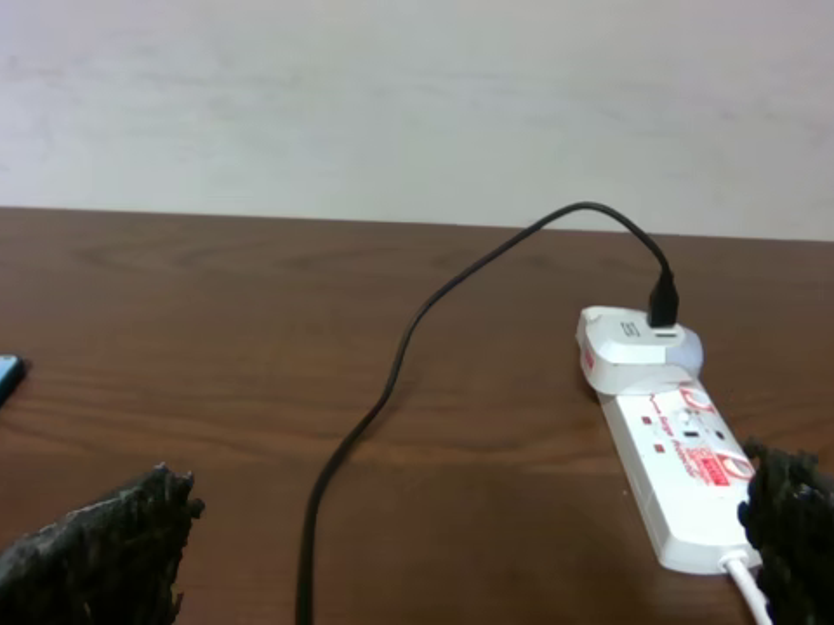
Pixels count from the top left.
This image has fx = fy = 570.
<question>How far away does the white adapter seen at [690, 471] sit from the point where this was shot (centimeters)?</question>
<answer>~29.1 centimeters</answer>
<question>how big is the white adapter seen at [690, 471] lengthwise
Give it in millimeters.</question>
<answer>~157 millimeters</answer>
